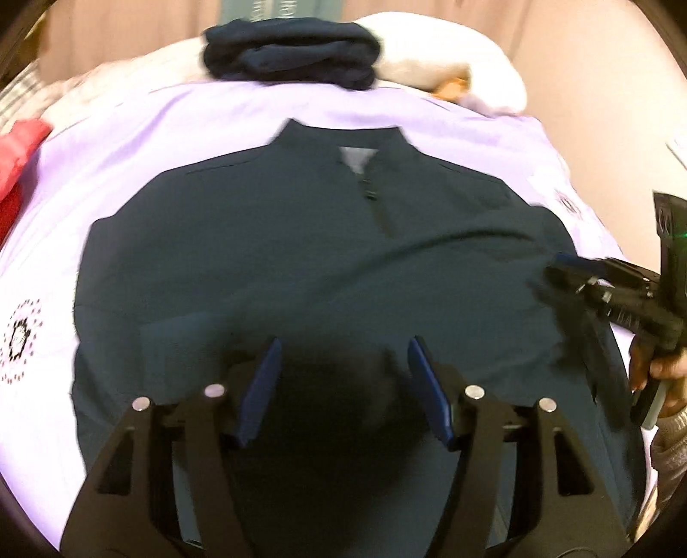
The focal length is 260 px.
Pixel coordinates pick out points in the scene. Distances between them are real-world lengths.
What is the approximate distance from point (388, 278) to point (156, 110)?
0.405m

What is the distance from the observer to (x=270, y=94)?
318mm

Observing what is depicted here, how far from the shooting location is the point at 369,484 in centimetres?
10.9

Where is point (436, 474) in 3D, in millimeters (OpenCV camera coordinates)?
(55, 119, 116)

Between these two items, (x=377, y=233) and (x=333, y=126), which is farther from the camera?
(x=333, y=126)

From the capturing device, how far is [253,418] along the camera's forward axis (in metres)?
0.076

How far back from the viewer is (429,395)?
86 mm

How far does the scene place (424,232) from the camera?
0.237 m

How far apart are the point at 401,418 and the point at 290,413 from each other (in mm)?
63

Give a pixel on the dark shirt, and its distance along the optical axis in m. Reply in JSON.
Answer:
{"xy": [301, 258], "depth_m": 0.197}

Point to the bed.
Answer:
(107, 142)

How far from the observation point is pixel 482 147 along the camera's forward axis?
43.4 cm

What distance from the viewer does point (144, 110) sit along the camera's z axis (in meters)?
0.255

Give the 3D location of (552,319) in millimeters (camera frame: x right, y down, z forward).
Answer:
(196, 44, 187)

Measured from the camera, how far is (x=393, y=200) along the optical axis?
267mm

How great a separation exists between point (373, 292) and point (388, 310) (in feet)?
0.060

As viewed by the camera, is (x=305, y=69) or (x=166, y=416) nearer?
(x=166, y=416)

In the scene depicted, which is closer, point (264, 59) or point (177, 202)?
point (177, 202)

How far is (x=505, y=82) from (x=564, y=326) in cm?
57.6
